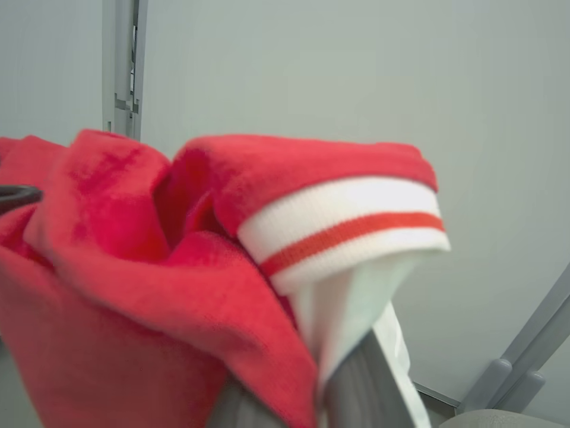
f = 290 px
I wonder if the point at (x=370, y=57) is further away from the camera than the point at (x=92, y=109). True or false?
false
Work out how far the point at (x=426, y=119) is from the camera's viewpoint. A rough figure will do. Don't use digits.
fifty-one centimetres
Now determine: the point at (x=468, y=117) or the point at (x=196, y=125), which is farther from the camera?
the point at (x=196, y=125)
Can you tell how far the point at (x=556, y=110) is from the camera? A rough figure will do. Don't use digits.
forty-three centimetres
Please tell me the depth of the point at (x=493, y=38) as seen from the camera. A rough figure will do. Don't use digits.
forty-three centimetres
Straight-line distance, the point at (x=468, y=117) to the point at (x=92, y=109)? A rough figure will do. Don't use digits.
seventy-one centimetres
